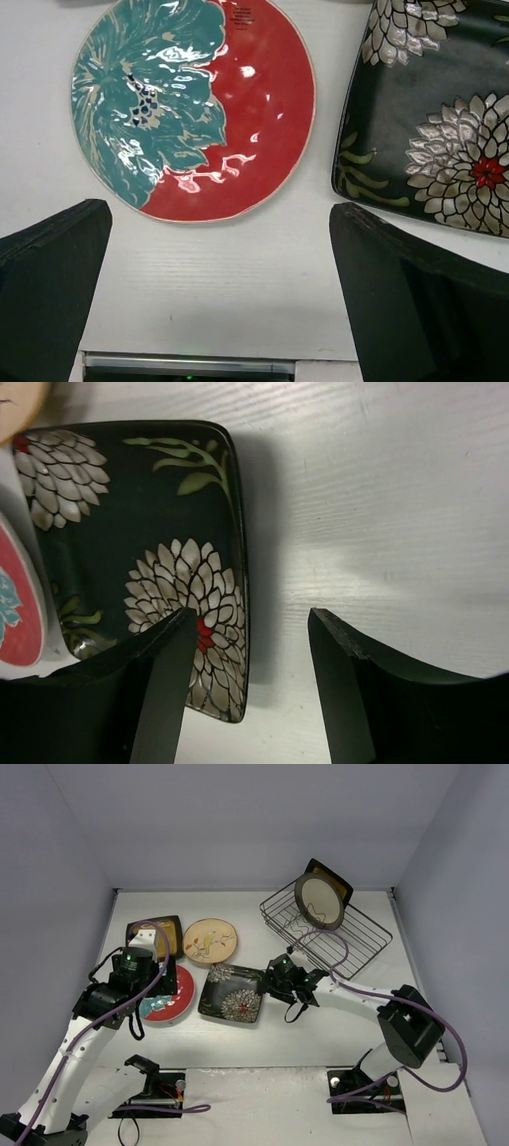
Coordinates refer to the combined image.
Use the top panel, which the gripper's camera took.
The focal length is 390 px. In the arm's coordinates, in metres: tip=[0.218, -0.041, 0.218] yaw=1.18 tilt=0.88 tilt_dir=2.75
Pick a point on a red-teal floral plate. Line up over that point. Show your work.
Red-teal floral plate: at (192, 99)
Going straight down, the gripper lands at: (229, 184)
Offset right in the image ≈ -0.032 m
Offset up in the image ≈ 0.075 m
Image right, in the arm's axes = (cos(yaw), sin(yaw)) = (cos(1.18), sin(1.18)) = (0.381, 0.925)
Image up, in the arm's axes = (-sin(yaw), cos(yaw)) = (-0.925, 0.381)
Move = offset right × image right + offset up × image up = -0.032 × (0.381, 0.925) + 0.075 × (-0.925, 0.381) = (-0.082, -0.001) m
Target = tip + move = (0.218, -0.041) + (-0.082, -0.001) = (0.136, -0.042) m
Distance to move = √((-0.082)² + (-0.001)²) = 0.082 m
Lined up before moving (within 0.02 m)? 0.082 ≥ 0.02, so no
